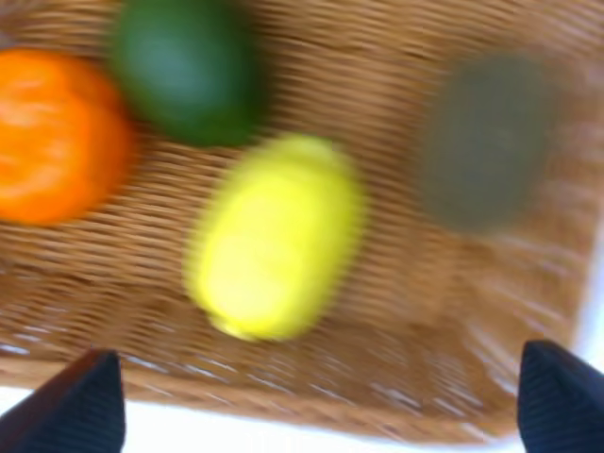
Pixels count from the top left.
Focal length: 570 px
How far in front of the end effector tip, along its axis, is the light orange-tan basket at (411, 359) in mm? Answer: 116 mm.
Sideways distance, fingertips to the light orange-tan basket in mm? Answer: 46 mm to the right.
